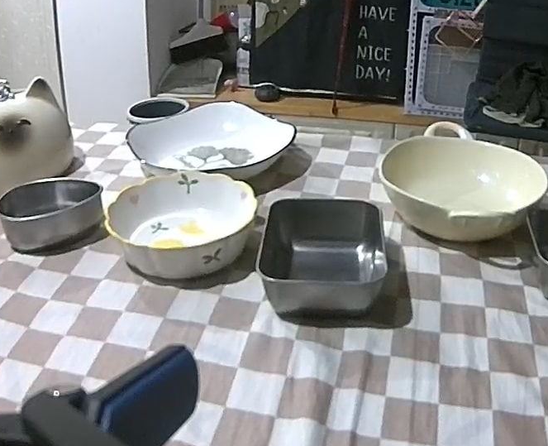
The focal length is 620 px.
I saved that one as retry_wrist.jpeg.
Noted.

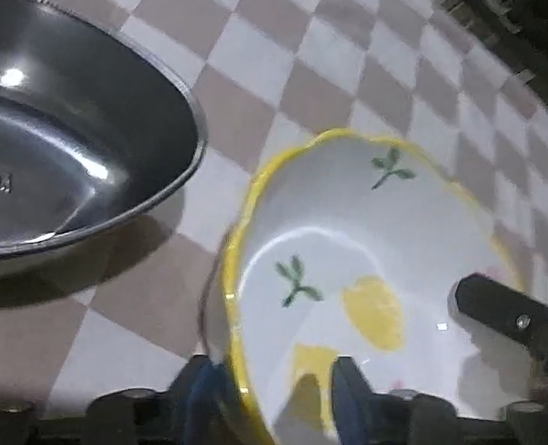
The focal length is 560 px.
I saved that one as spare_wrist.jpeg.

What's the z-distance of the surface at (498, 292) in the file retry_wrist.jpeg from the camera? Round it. 53 cm
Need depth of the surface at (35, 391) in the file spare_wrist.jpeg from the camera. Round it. 15 cm
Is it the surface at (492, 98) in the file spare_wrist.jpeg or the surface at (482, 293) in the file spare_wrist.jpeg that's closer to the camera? The surface at (482, 293) in the file spare_wrist.jpeg
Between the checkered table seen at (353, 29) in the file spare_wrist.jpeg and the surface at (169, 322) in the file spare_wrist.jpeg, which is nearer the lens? The surface at (169, 322) in the file spare_wrist.jpeg
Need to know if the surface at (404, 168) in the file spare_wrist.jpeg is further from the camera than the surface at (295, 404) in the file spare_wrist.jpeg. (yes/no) Yes
